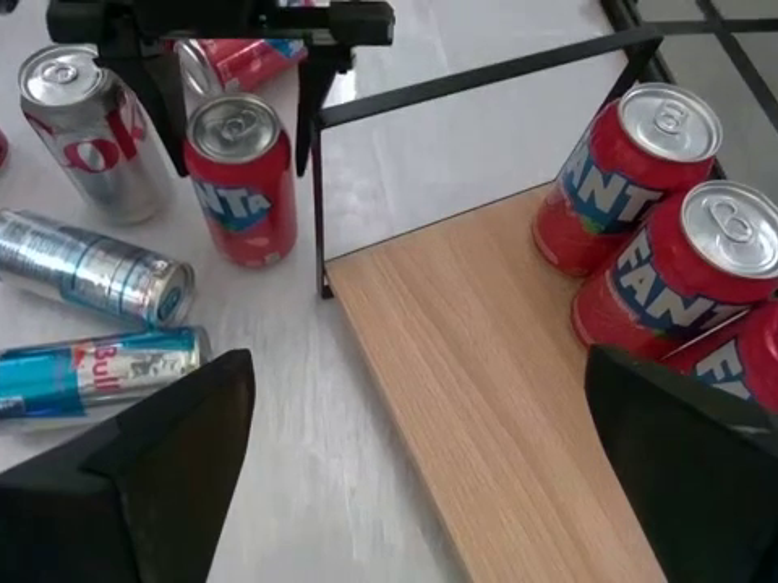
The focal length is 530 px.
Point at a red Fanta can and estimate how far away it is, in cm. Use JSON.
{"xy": [237, 178], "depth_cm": 30.3}
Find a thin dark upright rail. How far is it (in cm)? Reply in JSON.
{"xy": [318, 196], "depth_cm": 28.4}
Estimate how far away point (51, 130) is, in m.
0.31
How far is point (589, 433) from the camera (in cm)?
32.2
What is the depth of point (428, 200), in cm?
44.6
